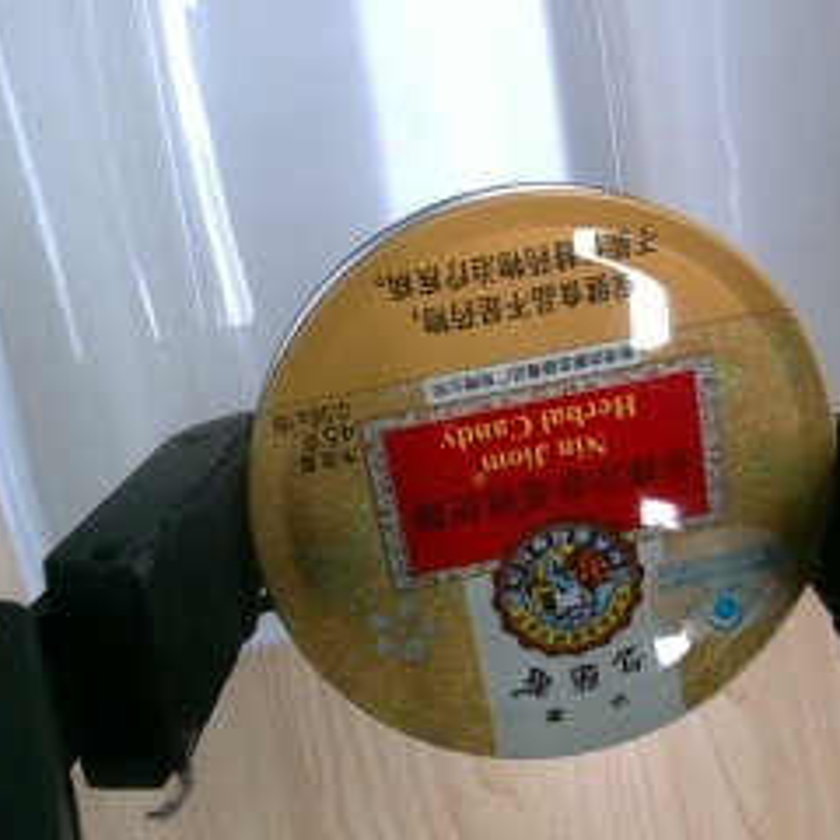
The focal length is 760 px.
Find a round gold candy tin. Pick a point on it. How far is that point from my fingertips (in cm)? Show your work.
Where the fingertips would meet: pixel (534, 463), depth: about 11.2 cm
Round gold candy tin: pixel (544, 446), depth: about 8.4 cm
Ahead = object depth - fingertip depth = 8.4 - 11.2 = -2.8 cm
Right of the fingertips: about -0.1 cm
Down from the fingertips: about -0.4 cm
Total distance = sqrt(ahead^2 + right^2 + down^2) = sqrt((-2.8)^2 + (-0.1)^2 + (-0.4)^2) = 2.8 cm
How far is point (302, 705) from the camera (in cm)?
27.1
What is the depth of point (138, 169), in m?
0.242
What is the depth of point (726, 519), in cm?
8.8
